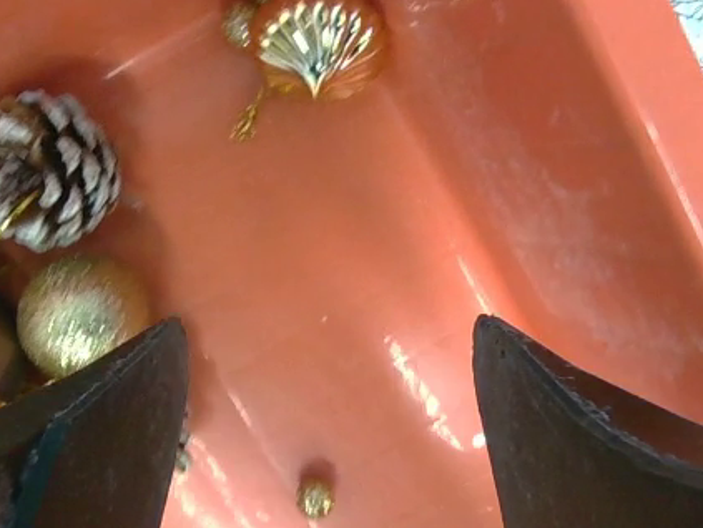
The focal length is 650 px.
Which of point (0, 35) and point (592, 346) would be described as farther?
point (592, 346)

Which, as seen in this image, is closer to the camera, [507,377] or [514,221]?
[507,377]

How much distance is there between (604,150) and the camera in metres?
0.127

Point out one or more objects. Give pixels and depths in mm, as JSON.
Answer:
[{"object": "small gold bead", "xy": [314, 497], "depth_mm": 224}, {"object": "gold shell", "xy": [319, 37], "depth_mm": 175}, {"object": "frosted pinecone", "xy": [42, 168], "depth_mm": 169}]

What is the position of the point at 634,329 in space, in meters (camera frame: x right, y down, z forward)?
(0.068, 0.016, 0.158)

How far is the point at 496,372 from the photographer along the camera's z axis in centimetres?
13.1

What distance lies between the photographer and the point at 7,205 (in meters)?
0.168

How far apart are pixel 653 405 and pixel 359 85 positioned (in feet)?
0.417

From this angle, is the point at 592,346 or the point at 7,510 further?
the point at 592,346

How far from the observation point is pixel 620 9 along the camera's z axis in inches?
4.37

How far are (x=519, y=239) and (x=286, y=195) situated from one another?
0.075m

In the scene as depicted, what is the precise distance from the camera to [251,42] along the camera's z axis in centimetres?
18.6

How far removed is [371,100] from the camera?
0.688 ft

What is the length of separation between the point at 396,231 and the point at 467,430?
75 mm

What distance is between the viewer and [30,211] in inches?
6.69

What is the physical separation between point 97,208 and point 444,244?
11.1 cm

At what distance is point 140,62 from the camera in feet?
0.666

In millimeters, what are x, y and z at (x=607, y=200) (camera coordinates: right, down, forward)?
(53, -13, 136)
